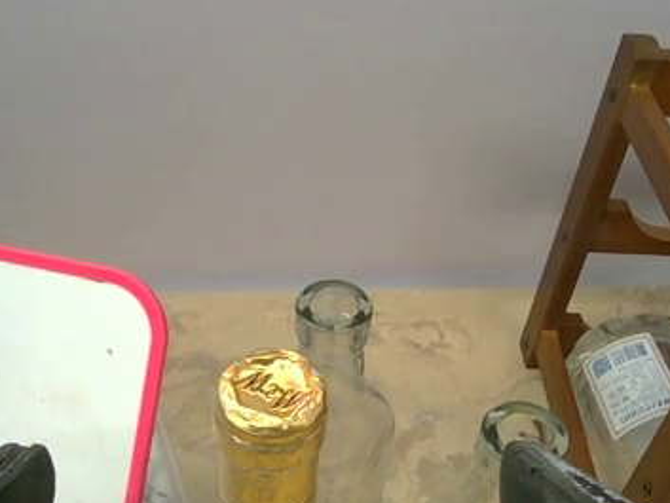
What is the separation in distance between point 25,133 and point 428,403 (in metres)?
0.353

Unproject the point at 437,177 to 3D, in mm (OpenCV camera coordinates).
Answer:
(79, -56, 641)

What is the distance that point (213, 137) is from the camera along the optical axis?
0.601 m

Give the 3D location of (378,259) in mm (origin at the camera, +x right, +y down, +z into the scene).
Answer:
(36, 8, 691)

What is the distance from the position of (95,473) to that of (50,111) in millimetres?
337

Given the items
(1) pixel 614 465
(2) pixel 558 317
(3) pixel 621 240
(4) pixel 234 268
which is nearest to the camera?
(1) pixel 614 465

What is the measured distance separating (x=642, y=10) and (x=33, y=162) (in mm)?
440

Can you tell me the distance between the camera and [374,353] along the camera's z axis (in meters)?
0.646

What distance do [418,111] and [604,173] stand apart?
142mm

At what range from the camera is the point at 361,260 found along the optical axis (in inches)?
27.11

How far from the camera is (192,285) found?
68.9 cm

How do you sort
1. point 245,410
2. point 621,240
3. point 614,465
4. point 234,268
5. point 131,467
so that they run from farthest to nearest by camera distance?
point 234,268
point 621,240
point 614,465
point 131,467
point 245,410

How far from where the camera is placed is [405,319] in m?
0.679

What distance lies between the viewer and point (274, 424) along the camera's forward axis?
0.189m

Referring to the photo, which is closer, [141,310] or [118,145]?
[141,310]

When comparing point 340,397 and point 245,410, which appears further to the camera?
point 340,397

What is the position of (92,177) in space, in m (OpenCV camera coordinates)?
(-0.182, -0.054, 0.611)

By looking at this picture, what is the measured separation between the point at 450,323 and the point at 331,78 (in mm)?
227

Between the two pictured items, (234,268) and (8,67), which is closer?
(8,67)

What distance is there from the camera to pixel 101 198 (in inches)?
24.56

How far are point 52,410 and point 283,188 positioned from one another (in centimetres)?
34.5

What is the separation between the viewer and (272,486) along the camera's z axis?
7.93 inches

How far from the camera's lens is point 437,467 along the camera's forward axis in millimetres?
566
